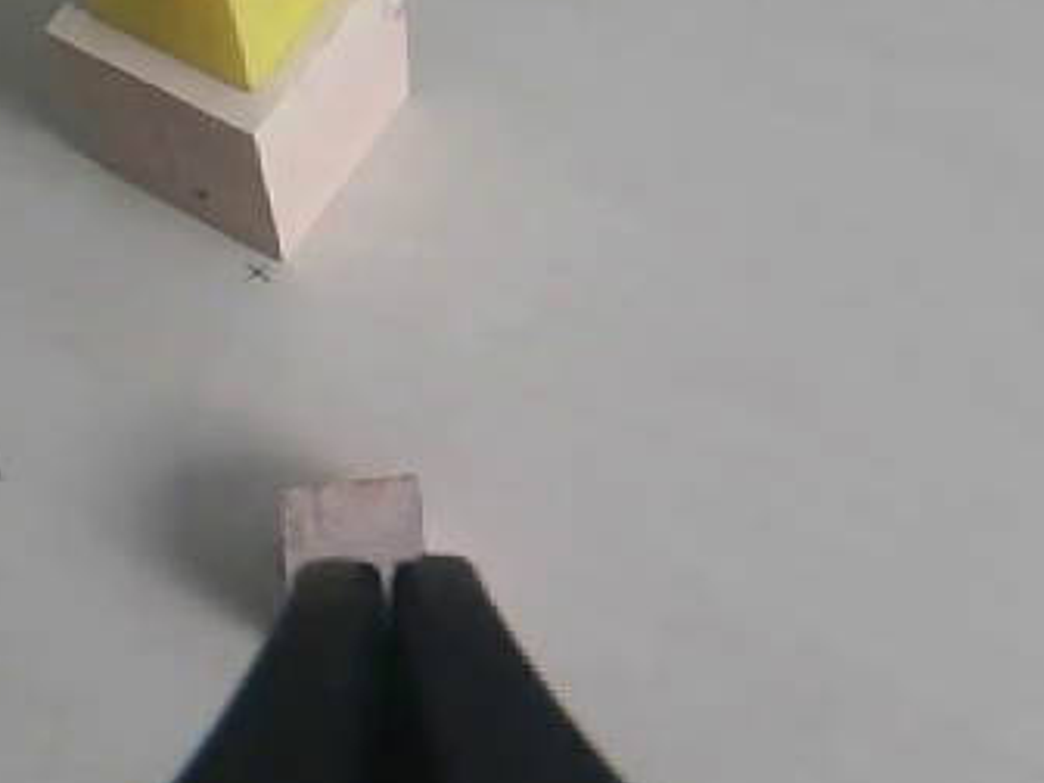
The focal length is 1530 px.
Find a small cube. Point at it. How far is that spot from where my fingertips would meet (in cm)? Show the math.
Where the fingertips would meet: pixel (387, 679), depth ≈ 12.0 cm
Small cube: pixel (352, 517), depth ≈ 42.5 cm
Ahead = object depth − fingertip depth = 42.5 − 12.0 = 30.5 cm
Right of the fingertips ≈ -0.6 cm
Down from the fingertips ≈ 4.1 cm
Straight-line distance = √(ahead² + right² + down²) = √(30.5² + (-0.6)² + 4.1²) = 30.8 cm
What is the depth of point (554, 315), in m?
0.497
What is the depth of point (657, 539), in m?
0.458
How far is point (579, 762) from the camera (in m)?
0.086
